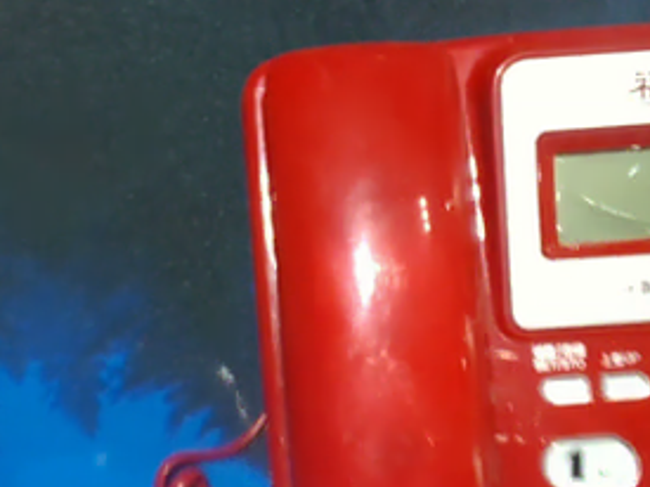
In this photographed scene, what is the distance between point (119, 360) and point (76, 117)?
7.7cm

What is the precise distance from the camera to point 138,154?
0.327 meters

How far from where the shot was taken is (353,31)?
0.342 meters

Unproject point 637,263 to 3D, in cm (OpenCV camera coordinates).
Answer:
(7.8, 0.5, 27.4)

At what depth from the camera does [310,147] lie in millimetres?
271

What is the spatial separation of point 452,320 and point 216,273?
83 mm

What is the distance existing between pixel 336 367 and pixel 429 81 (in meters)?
0.076

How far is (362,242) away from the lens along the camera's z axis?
267 mm

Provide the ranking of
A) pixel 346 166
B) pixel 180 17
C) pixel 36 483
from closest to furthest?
pixel 346 166 → pixel 36 483 → pixel 180 17

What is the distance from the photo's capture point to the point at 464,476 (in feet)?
0.839

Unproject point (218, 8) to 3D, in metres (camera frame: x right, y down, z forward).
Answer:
(-0.034, -0.074, 0.340)

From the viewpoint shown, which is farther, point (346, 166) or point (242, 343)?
point (242, 343)

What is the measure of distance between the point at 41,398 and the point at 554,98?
165 millimetres

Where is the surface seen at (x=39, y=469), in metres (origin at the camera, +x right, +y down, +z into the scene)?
(-0.082, 0.065, 0.302)

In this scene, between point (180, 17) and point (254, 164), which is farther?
point (180, 17)

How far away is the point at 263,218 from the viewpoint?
27.8 cm

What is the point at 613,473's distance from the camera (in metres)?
0.270

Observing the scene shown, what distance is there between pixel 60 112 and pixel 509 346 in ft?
0.509

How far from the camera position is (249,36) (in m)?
0.339

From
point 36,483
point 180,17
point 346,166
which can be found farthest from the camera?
point 180,17

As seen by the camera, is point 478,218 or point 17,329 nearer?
point 478,218

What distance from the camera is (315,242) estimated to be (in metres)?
0.269

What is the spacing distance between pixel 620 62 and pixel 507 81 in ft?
0.093
